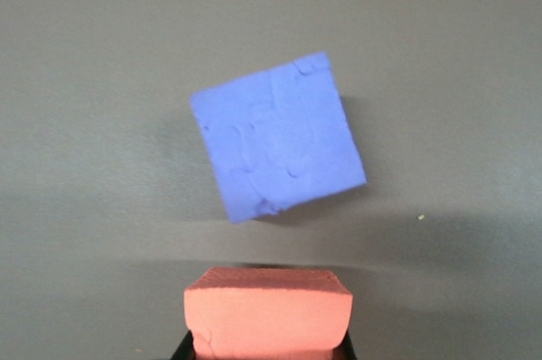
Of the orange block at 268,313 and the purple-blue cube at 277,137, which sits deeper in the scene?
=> Looks like the purple-blue cube.
